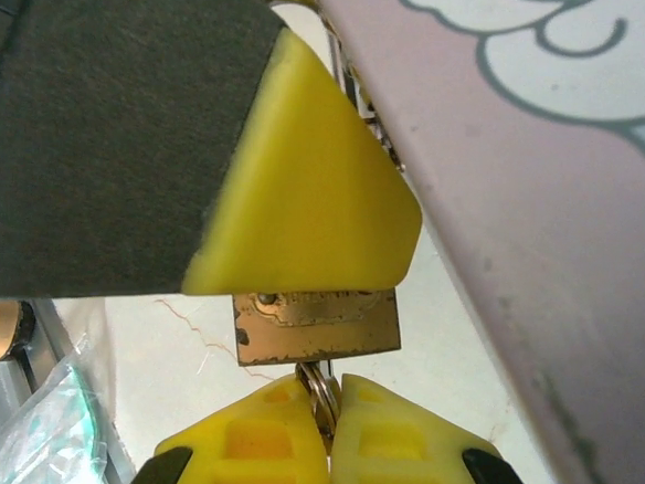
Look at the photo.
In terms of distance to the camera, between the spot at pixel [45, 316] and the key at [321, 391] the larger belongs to the spot at pixel [45, 316].
